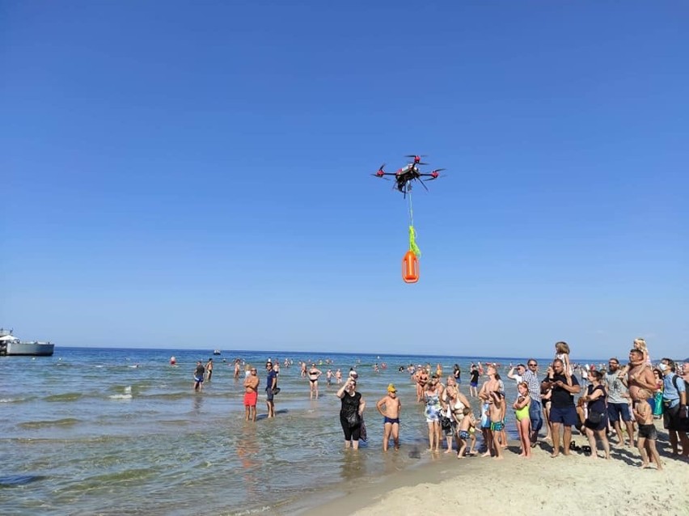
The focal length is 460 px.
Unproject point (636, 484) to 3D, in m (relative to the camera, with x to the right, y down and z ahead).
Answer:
(4.57, 3.54, 7.29)

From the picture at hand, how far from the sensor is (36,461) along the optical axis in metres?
10.1

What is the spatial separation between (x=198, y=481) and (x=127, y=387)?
21242mm

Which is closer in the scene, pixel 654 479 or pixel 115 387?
pixel 654 479

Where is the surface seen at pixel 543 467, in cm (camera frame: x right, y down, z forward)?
(365, 385, 852)

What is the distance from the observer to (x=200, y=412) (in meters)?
18.1

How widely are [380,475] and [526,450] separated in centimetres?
316

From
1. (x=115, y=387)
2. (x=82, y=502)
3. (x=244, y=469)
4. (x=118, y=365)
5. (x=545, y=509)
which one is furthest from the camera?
(x=118, y=365)

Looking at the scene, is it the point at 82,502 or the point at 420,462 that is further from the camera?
the point at 420,462

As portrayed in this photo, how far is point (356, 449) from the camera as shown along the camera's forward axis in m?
11.0

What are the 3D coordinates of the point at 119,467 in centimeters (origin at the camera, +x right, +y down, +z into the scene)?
(-463, 431, 955)

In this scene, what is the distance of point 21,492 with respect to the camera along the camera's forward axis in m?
7.98

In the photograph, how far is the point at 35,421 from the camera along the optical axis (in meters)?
15.1

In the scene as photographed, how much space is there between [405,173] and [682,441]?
7708 millimetres

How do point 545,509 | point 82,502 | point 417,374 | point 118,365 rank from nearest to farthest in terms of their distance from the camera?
point 545,509, point 82,502, point 417,374, point 118,365

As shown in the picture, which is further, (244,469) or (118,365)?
(118,365)

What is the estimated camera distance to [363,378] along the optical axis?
144 ft

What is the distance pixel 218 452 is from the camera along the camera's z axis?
36.1ft

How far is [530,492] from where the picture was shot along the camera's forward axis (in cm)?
696

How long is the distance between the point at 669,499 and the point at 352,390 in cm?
608

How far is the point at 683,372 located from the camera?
9.14 metres

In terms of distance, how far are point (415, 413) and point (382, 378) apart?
1004 inches

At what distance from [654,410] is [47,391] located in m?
27.0
